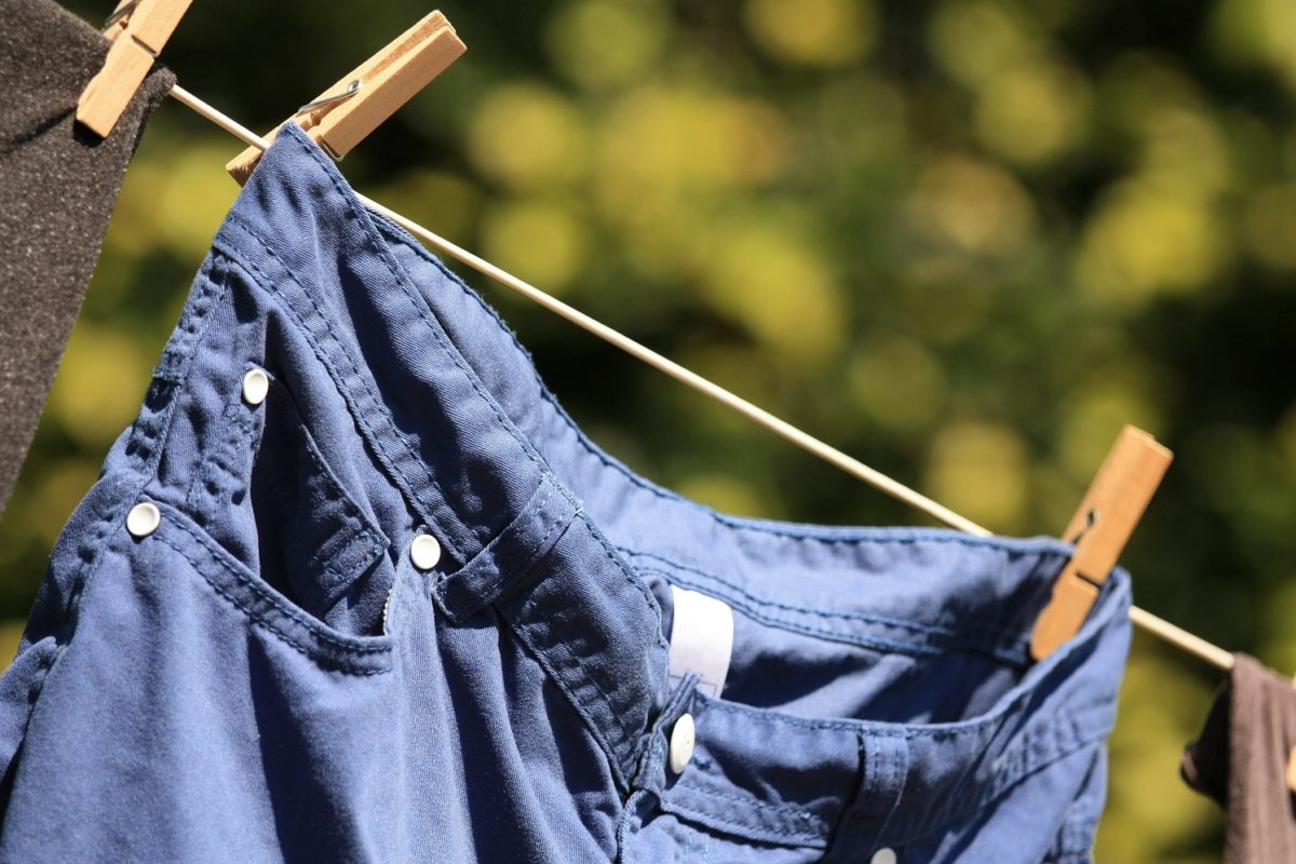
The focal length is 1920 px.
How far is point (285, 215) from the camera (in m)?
0.496
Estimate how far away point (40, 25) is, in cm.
48.2
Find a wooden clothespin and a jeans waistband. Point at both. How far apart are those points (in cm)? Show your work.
Wooden clothespin: pixel (370, 92), depth ≈ 51.9 cm
Jeans waistband: pixel (630, 532), depth ≈ 57.7 cm
Gap across the image ≈ 14.1 cm
Depth gap = 57.7 − 51.9 = 5.8 cm
Straight-line distance = √(gap across the image² + depth gap²) = √(14.1² + 5.8²) = 15.2 cm
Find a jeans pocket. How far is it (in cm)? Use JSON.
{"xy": [293, 515], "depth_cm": 50.1}
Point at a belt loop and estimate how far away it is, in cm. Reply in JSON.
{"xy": [508, 552], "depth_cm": 51.5}
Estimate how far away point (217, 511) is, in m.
0.483
